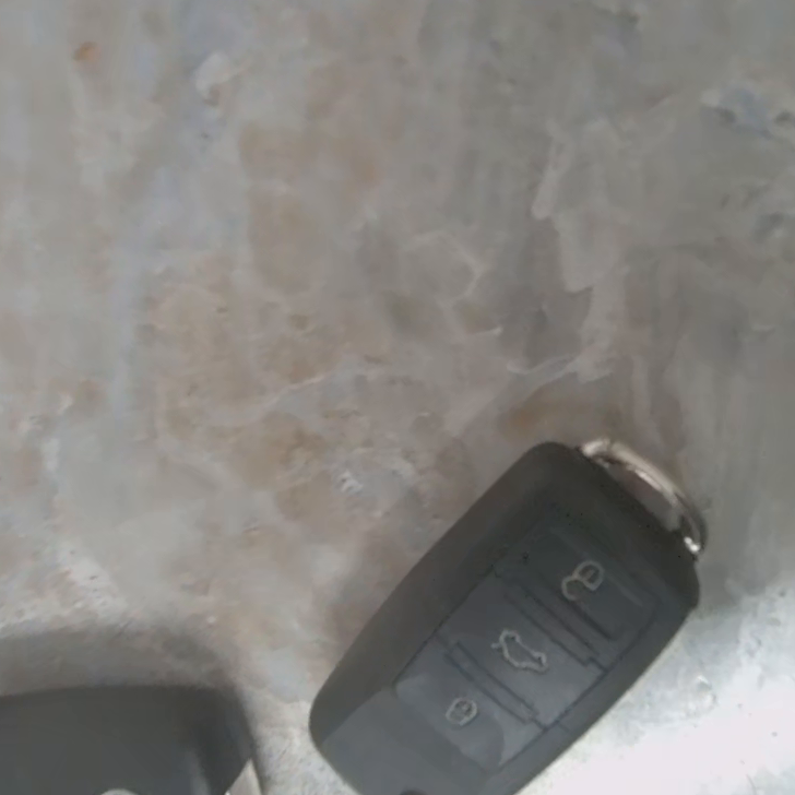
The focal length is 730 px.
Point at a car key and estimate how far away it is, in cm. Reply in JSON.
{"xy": [546, 601], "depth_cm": 10.6}
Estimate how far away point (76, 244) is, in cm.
12.9
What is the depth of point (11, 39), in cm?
12.2
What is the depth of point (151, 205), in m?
0.125
